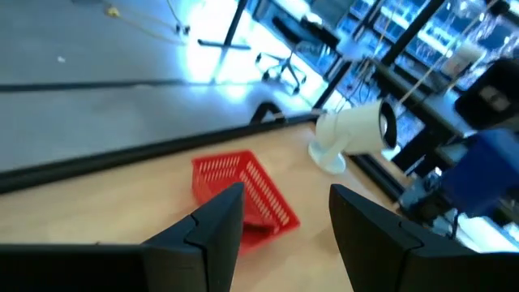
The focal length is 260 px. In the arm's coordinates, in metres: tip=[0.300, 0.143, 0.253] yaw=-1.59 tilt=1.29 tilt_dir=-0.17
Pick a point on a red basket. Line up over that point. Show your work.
Red basket: at (222, 169)
Where the gripper would land: below the picture
Error right in the picture ~ 0.032 m
Error up in the picture ~ 0.244 m
Picture right, in the arm's axes = (cos(yaw), sin(yaw)) = (cos(-1.59), sin(-1.59)) = (-0.019, -1.000)
Picture up, in the arm's axes = (-sin(yaw), cos(yaw)) = (1.000, -0.019)
Move = error right * picture right + error up * picture up = 0.032 * (-0.019, -1.000) + 0.244 * (1.000, -0.019) = (0.243, -0.037) m
Target = tip + move = (0.300, 0.143) + (0.243, -0.037) = (0.543, 0.106) m
Distance to move = sqrt(0.243**2 + (-0.037)**2) = 0.246 m
Already lined up (within 0.02 m)? 0.246 >= 0.02, so no
